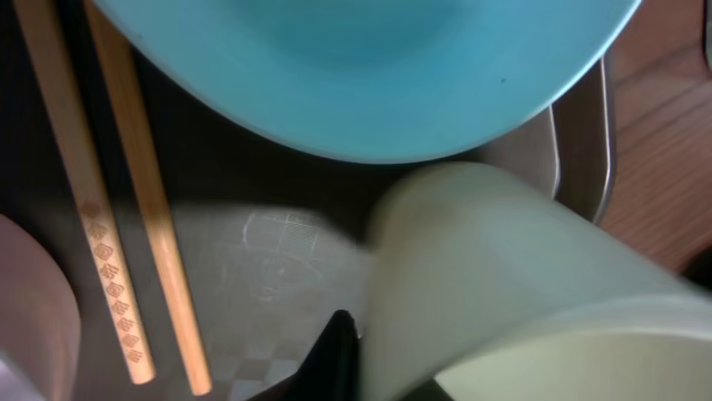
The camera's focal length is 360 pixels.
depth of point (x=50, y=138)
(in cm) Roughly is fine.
10 centimetres
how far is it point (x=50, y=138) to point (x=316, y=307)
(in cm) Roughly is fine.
10 centimetres
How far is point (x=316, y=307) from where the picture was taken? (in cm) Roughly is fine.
15 centimetres
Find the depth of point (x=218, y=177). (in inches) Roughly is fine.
5 inches
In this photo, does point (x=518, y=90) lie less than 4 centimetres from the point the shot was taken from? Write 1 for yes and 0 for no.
0
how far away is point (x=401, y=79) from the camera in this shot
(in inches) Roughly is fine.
4 inches
